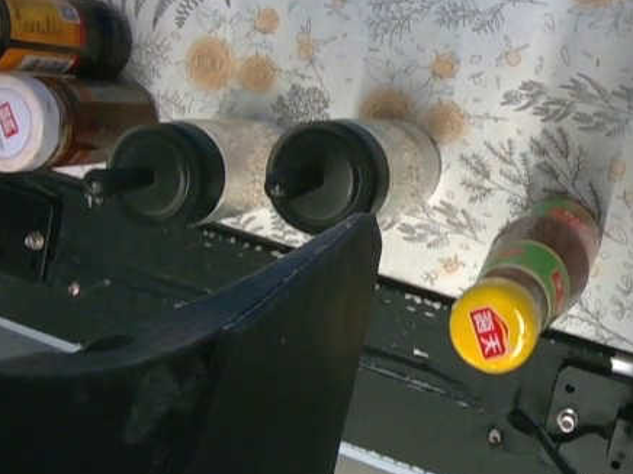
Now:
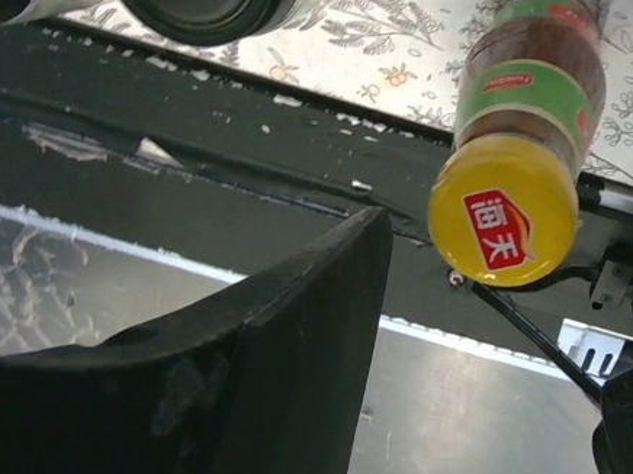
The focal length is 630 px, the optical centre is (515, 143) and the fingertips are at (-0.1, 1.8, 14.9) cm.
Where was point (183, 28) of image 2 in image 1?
[310, 224]
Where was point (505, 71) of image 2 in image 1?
[509, 248]
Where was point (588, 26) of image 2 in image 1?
[584, 223]
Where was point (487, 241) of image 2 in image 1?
[483, 340]
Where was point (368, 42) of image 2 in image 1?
[430, 239]
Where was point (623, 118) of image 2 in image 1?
[625, 296]
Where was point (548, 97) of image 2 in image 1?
[533, 261]
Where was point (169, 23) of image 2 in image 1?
[302, 222]
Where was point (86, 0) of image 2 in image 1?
[239, 210]
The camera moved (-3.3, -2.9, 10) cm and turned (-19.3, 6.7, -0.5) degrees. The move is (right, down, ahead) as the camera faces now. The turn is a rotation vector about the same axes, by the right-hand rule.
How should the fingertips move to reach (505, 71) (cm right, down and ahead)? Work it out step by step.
Match in image 1: (509, 248)
Lens distortion: small
Corrected for the turn = (509, 248) rotated by (19.3, -6.7, 0.5) degrees = (434, 33)
Disparity in x = 434 − 505 = -71 px
Pixels from centre = 434 − 515 = -81 px
Depth = (focal length × move right − pixels from centre × move ahead) / disparity = (630 × (-3.3) − (-81) × 10) / (-71) = (-2079 − (-810)) / (-71) = -1269 / (-71) = 17.9 cm
Right of the camera = (x − centre x) × depth / focal length = (505 − 515) × 17.9 / 630 = -0.3 cm
Down from the camera = (y − centre y) × depth / focal length = (71 − 143) × 17.9 / 630 = -2.0 cm
Offset = (right, down, depth) − fingertips = (-0.3, -2.0, 17.9) − (-0.1, 1.8, 14.9) = (-0.2, -3.8, 3.0) cm
If I closed now, would that point be between the fingertips? no
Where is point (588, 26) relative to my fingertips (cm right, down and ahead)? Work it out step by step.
Match in image 1: (584, 223)
Lens distortion: small
Corrected for the turn = (584, 223) rotated by (19.3, -6.7, 0.5) degrees = (510, 9)
Disparity in x = 510 − 588 = -78 px
Pixels from centre = 510 − 515 = -5 px
Depth = (focal length × move right − pixels from centre × move ahead) / disparity = (630 × (-3.3) − (-5) × 10) / (-78) = (-2079 − (-50)) / (-78) = -2029 / (-78) = 26.0 cm
Right of the camera = (x − centre x) × depth / focal length = (588 − 515) × 26.0 / 630 = 3.0 cm
Down from the camera = (y − centre y) × depth / focal length = (26 − 143) × 26.0 / 630 = -4.8 cm
Offset = (right, down, depth) − fingertips = (3.0, -4.8, 26.0) − (-0.1, 1.8, 14.9) = (3.1, -6.6, 11.1) cm
If I closed now, would that point be between the fingertips? no
